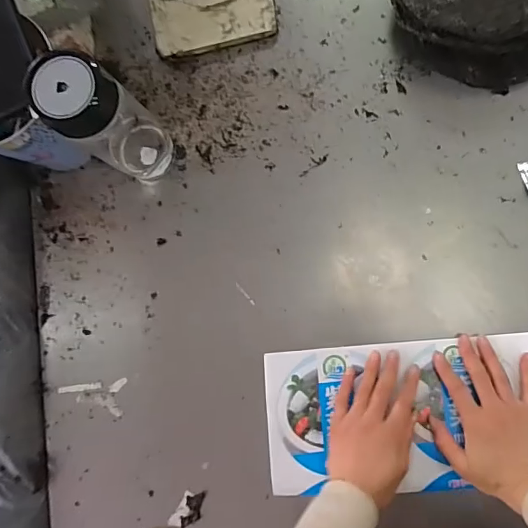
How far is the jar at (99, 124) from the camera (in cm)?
49.8
